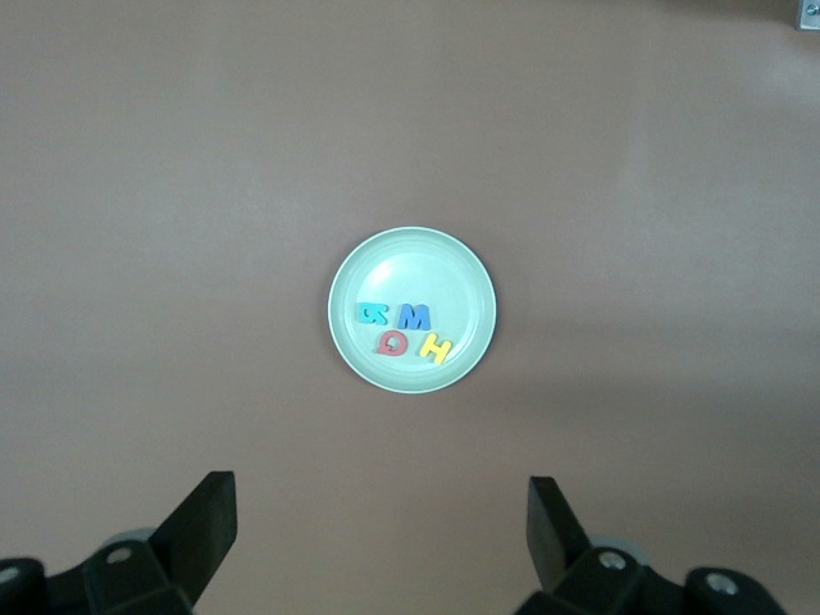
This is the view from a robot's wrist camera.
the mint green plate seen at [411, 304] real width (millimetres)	199
